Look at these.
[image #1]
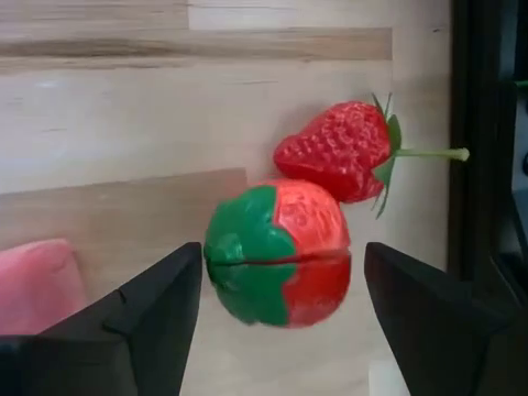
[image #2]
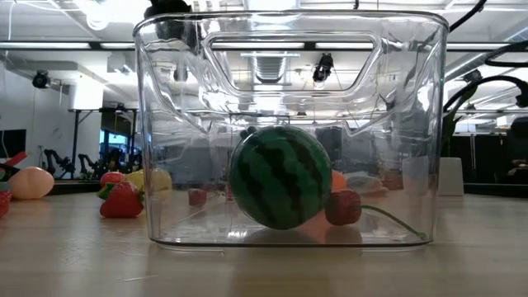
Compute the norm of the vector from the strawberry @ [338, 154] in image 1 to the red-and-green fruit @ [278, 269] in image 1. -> 38 mm
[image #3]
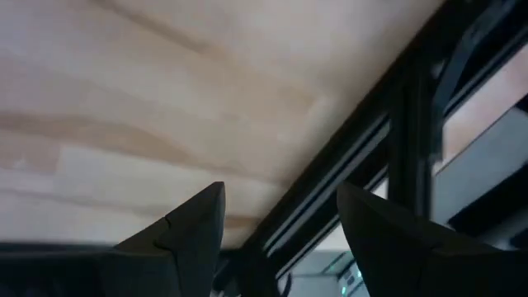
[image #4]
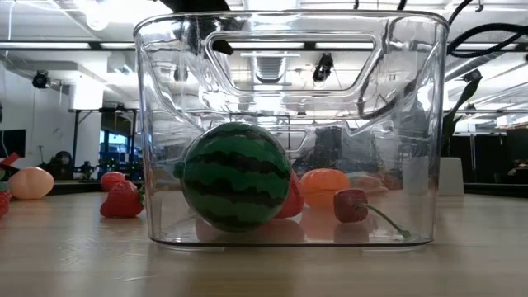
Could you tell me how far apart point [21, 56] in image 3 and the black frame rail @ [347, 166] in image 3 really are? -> 212 mm
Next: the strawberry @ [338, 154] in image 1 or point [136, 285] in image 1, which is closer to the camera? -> point [136, 285] in image 1
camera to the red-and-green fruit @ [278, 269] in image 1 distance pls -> 90 mm
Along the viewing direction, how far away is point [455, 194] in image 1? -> 145 mm
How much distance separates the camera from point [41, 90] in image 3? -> 132 mm
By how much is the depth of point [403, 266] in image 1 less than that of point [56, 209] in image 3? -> 96 mm
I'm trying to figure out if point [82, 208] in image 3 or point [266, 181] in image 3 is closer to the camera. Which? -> point [82, 208] in image 3
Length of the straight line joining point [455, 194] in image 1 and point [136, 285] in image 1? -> 128 mm
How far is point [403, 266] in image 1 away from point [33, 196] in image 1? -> 106 mm
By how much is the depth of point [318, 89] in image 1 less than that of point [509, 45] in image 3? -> 61 mm
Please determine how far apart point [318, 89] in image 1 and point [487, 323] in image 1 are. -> 88 mm
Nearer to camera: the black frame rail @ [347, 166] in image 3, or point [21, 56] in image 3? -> point [21, 56] in image 3
